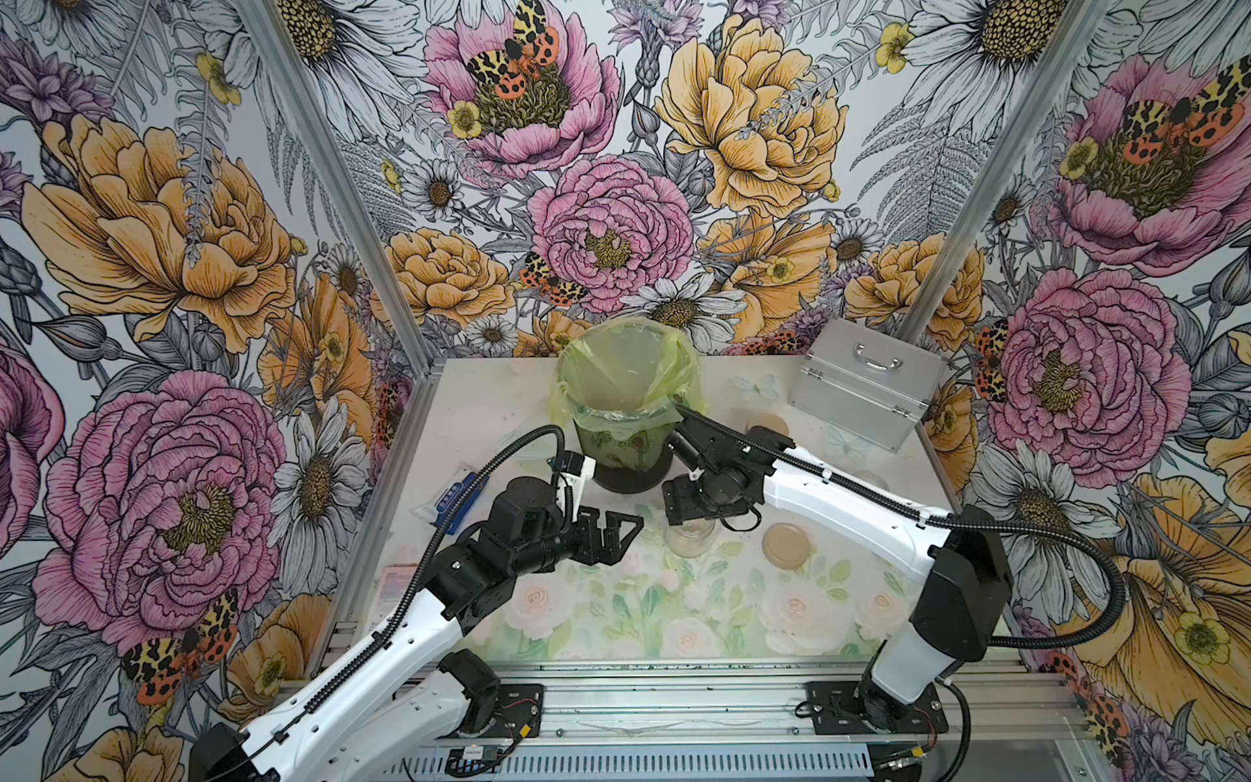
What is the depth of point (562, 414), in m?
0.820
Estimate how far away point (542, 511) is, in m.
0.568
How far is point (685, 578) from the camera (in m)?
0.891
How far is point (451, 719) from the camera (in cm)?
61.3
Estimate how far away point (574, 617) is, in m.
0.847
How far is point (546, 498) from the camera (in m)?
0.575
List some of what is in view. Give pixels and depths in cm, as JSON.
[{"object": "aluminium base rail", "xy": [721, 721], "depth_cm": 74.7}, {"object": "silver metal case", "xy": [874, 385], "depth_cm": 98.4}, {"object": "green plastic bin liner", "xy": [628, 378], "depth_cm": 94.1}]
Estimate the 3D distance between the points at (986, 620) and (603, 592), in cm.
57.5
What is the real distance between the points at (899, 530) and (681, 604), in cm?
48.1
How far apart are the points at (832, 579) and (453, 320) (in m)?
0.990
